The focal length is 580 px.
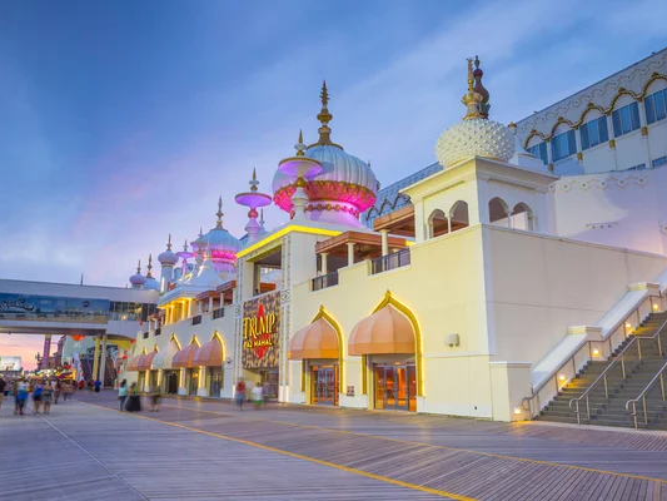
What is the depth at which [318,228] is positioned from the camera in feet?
91.3

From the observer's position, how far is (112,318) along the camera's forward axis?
6254 cm

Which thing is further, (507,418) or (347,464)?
(507,418)

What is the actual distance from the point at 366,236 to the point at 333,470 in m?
17.1

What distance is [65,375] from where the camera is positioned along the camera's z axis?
67968 mm

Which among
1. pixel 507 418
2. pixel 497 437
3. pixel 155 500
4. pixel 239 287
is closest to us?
pixel 155 500

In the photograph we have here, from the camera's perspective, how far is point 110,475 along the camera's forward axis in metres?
7.44

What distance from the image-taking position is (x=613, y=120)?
3621 cm

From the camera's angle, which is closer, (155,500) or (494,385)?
(155,500)

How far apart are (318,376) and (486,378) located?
1049 cm

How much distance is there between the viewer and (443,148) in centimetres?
1986

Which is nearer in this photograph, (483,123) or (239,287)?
(483,123)

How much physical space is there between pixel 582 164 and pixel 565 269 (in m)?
22.4

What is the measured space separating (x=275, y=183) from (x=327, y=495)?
2720cm

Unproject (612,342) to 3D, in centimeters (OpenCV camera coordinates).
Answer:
(876, 289, 1813)

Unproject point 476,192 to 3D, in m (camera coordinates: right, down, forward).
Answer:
(4.53, -1.85, 18.32)

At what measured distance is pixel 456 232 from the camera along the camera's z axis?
700 inches

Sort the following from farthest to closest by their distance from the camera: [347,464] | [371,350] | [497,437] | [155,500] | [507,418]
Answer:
[371,350], [507,418], [497,437], [347,464], [155,500]

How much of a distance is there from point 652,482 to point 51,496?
6749mm

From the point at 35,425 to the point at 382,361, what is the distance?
1119cm

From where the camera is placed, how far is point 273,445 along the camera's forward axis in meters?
10.8

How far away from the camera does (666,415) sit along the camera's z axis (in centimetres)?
1218

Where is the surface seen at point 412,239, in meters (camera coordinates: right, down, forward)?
(3.81, -0.51, 27.89)
